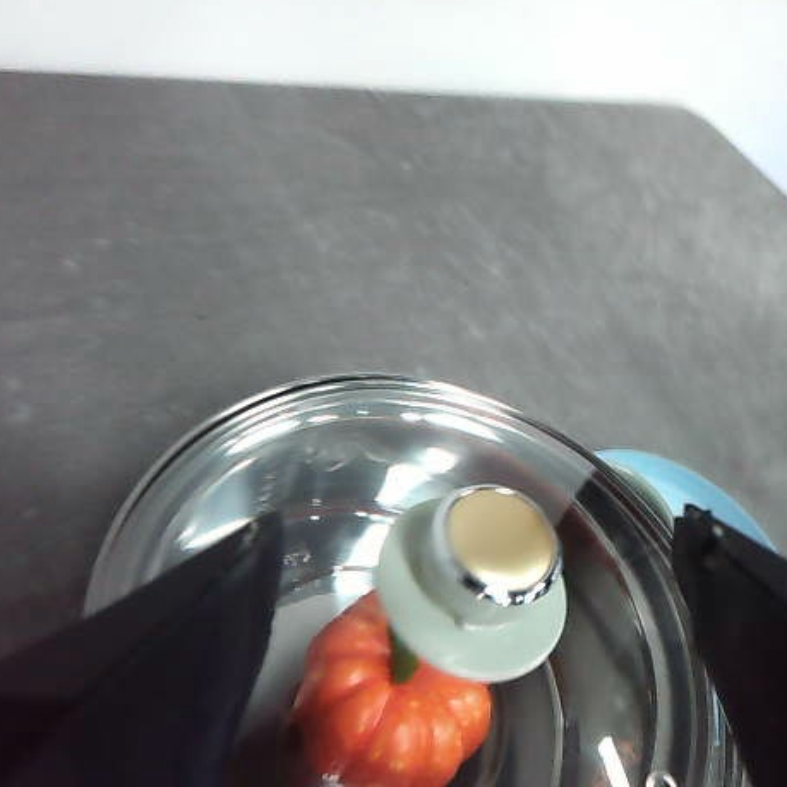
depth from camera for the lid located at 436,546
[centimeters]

Somewhere near 24.7 centimeters.

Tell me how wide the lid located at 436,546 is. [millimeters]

I'd estimate 60 millimeters.

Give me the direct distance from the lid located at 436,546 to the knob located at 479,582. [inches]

Roughly 0.7 inches.

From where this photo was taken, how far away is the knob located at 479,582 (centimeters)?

About 24.1 centimeters.

